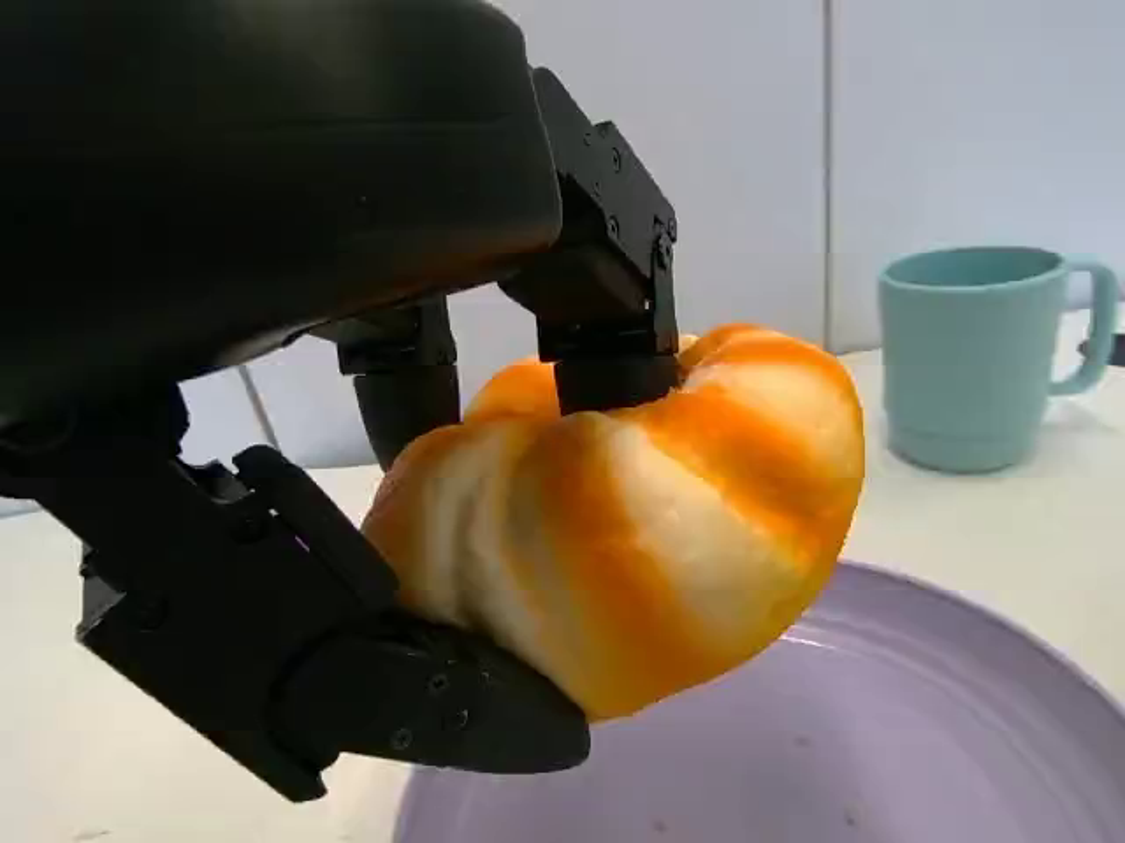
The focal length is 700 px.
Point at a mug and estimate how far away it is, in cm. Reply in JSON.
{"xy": [974, 353], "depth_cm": 32.0}
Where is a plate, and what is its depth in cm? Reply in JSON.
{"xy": [878, 736], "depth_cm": 21.7}
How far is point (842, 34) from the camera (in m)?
0.404
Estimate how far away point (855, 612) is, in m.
0.254
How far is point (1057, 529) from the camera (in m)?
0.303
